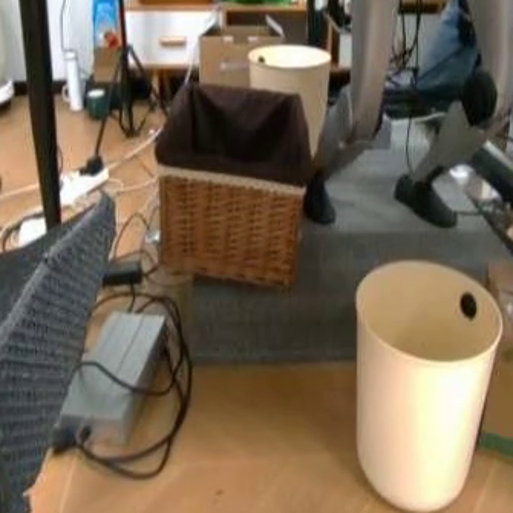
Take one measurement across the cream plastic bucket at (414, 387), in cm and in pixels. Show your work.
Real size ≈ 19.6 cm
Opposite edges: (357, 387), (487, 387)
Apparent size = 487 - 357 = 130 px
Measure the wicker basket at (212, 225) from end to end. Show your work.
Real size ≈ 29.2 cm
Opposite edges: (161, 219), (297, 236)
Apparent size = √((297 - 161)² + (236 - 219)²) = 137 px
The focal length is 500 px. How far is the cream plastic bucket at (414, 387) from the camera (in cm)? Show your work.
Depth = focal length · real size / apparent size = 500 · 19.6 / 130 = 75.4 cm
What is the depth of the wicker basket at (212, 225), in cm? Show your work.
Depth = focal length · real size / apparent size = 500 · 29.2 / 137 = 106.6 cm
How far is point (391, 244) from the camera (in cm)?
125.7
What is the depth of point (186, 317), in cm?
121.7
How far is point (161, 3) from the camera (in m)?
2.317
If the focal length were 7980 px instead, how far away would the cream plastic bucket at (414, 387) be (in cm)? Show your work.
Depth = focal length · real size / apparent size = 7980 · 19.6 / 130 = 1203.1 cm
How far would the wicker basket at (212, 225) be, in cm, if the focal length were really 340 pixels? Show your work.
Depth = focal length · real size / apparent size = 340 · 29.2 / 137 = 72.5 cm
